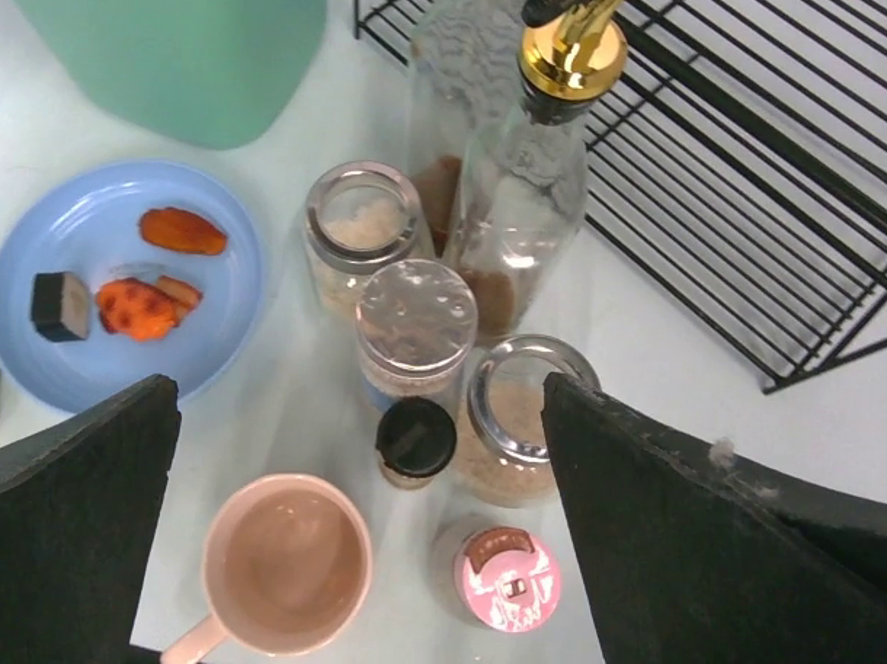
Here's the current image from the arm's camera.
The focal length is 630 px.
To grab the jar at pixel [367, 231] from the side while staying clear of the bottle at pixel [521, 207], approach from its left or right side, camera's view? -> Left
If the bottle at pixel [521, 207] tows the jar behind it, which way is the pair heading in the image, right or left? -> Right
